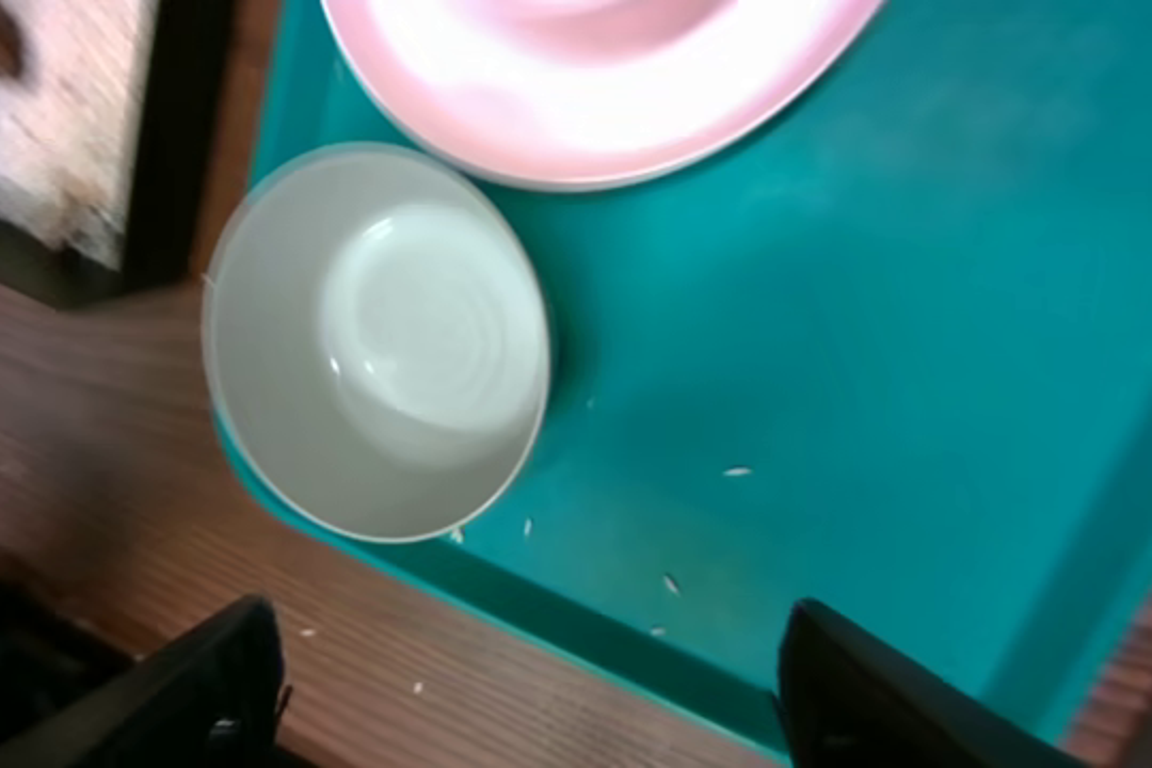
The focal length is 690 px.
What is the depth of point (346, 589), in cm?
28.8
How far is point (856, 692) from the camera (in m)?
0.074
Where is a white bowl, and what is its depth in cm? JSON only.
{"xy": [378, 359], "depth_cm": 25.6}
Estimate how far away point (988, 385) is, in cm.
19.6
